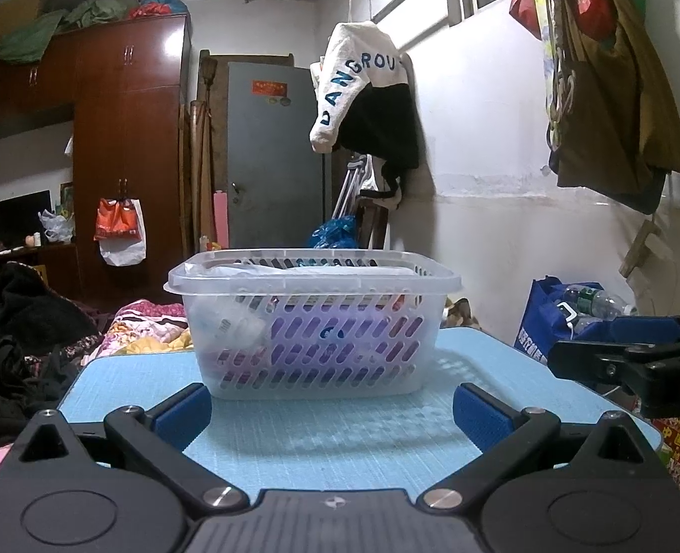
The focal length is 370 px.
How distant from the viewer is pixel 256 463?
25.6 cm

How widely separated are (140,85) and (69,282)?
1.43m

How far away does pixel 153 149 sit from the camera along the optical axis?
2136 mm

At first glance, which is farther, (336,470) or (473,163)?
(473,163)

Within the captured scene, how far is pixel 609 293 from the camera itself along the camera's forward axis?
2.180 feet

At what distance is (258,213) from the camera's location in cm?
274.7

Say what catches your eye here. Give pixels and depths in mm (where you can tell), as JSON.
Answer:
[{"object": "slotted clear plastic basket", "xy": [314, 327]}, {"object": "light blue bench", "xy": [281, 442], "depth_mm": 287}]

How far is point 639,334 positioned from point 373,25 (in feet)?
5.37

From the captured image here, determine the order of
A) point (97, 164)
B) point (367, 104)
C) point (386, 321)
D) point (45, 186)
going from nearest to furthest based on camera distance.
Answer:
point (386, 321) → point (367, 104) → point (97, 164) → point (45, 186)

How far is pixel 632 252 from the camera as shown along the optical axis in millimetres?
605

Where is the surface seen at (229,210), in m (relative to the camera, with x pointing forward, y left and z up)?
(2.663, 0.815, 0.499)

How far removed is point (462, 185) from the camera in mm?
1250

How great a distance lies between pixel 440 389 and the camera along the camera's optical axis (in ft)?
1.25

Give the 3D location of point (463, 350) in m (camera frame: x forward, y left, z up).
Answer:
(0.491, -0.171, -0.101)

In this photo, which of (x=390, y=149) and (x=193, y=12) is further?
(x=193, y=12)

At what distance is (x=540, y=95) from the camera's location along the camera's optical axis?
852 mm

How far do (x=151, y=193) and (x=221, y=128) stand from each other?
803 mm

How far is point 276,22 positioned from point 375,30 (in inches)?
72.63
